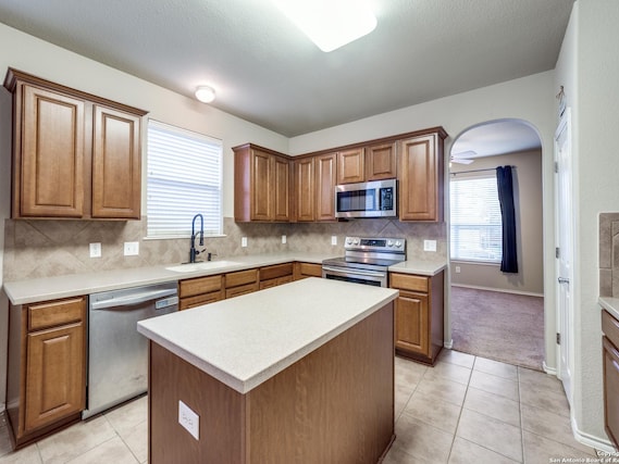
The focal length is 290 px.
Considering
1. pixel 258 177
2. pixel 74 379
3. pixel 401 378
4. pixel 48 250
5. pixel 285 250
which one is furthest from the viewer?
pixel 285 250

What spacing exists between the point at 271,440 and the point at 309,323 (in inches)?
15.9

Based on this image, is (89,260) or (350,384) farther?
(89,260)

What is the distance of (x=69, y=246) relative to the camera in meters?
2.17

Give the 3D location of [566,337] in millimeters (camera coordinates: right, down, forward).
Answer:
(1941, 802, 2280)

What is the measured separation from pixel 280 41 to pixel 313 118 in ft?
5.29

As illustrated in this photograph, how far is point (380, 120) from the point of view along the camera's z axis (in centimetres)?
363

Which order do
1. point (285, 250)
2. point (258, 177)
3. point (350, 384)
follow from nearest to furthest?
point (350, 384) → point (258, 177) → point (285, 250)

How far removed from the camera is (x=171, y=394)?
1.02 meters

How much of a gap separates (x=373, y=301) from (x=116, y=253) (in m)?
2.28

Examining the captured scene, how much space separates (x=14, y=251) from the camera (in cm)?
192

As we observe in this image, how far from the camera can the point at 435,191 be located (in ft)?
9.53

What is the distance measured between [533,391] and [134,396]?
3.06m

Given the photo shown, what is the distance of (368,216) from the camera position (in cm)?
330

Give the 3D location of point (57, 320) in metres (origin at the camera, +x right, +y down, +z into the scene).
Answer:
(-1.54, 0.54, 1.65)

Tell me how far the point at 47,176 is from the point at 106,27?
44.7 inches

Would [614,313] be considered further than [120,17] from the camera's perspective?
No

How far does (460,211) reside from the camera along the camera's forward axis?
20.3 feet

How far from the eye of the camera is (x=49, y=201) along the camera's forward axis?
187 cm

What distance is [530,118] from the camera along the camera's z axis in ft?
9.07

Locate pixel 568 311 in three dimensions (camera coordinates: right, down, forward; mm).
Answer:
(1841, 568, 2145)

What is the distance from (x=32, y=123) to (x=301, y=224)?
3.18 m

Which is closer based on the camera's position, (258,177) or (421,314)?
(421,314)
